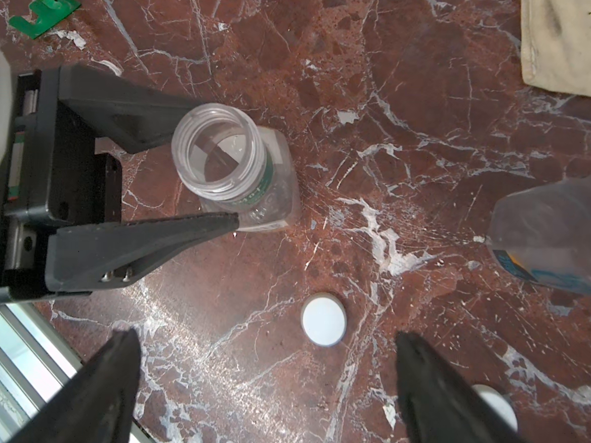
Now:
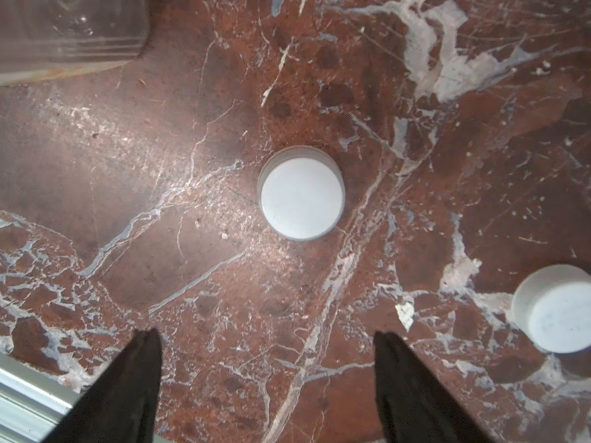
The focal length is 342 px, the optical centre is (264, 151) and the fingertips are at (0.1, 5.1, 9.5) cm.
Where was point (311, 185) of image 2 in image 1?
[329, 313]
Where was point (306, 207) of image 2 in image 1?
[326, 326]
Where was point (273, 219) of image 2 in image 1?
[308, 332]
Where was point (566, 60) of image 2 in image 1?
[450, 260]
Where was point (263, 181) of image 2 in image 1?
[304, 310]
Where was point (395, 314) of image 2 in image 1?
[383, 414]
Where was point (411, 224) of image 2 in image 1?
[386, 346]
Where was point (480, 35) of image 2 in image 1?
[406, 244]
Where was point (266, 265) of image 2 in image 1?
[304, 367]
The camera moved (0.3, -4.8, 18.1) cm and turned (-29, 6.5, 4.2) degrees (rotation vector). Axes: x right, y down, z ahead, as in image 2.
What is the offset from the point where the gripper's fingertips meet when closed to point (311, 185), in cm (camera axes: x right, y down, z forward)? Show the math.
In image 1: (329, 313)
Lens distortion: small, but non-square pixels can throw off triangulation
Estimated depth ~ 15.3 cm
Right of the camera = (x - centre x) * depth / focal length = (311 - 264) * 15.3 / 342 = 2.1 cm
Down from the camera = (y - centre y) * depth / focal length = (185 - 151) * 15.3 / 342 = 1.5 cm
From the fingertips = (right, down, depth) - fingertips = (2.1, 1.5, 15.3) - (0.1, 5.1, 9.5) = (2.0, -3.6, 5.8) cm
Would the fingertips close on that exact spot? no
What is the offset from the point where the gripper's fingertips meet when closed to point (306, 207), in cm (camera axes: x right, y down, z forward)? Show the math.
In image 1: (326, 326)
Lens distortion: small, but non-square pixels can throw off triangulation
Estimated depth ~ 15.5 cm
Right of the camera = (x - centre x) * depth / focal length = (306 - 264) * 15.5 / 342 = 1.9 cm
Down from the camera = (y - centre y) * depth / focal length = (207 - 151) * 15.5 / 342 = 2.5 cm
From the fingertips = (right, down, depth) - fingertips = (1.9, 2.5, 15.5) - (0.1, 5.1, 9.5) = (1.8, -2.6, 6.0) cm
Would the fingertips close on that exact spot? no
